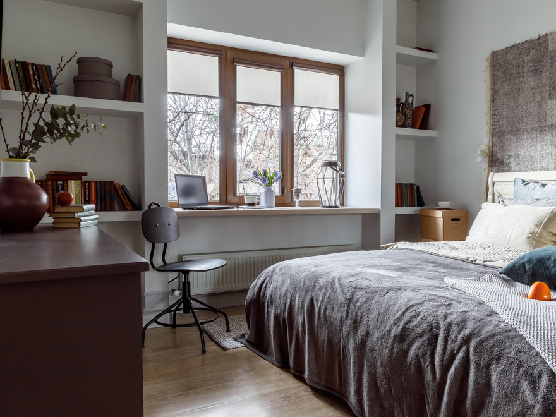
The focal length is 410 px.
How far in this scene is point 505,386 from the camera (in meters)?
1.08

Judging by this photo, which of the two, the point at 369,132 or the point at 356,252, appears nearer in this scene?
the point at 356,252

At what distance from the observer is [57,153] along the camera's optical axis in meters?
3.01

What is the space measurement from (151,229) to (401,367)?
1.89m

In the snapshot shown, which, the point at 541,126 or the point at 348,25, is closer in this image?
the point at 541,126

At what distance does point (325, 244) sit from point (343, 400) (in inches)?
88.2

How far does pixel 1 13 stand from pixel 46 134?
1.83 ft

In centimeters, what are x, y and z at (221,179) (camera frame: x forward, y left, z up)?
(367, 50, 26)

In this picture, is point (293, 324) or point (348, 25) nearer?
point (293, 324)

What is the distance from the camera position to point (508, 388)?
1071mm

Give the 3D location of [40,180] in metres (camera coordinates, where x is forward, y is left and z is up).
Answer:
(2.85, 1.63, 0.19)

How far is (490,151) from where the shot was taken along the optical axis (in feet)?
11.7

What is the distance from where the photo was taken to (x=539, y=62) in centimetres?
319

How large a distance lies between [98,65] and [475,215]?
336cm

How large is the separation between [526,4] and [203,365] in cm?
367

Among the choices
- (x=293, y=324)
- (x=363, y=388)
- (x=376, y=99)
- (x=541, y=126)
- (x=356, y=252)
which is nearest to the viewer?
(x=363, y=388)

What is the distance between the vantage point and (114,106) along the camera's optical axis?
2873 mm

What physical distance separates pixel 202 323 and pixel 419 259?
5.35 ft

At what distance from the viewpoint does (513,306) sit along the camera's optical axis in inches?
52.7

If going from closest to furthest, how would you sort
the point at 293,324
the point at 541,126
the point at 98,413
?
the point at 98,413 → the point at 293,324 → the point at 541,126

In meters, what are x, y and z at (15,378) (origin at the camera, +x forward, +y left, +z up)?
(0.73, 0.46, -0.30)

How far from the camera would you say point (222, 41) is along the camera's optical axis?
353 cm

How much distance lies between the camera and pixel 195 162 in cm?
359
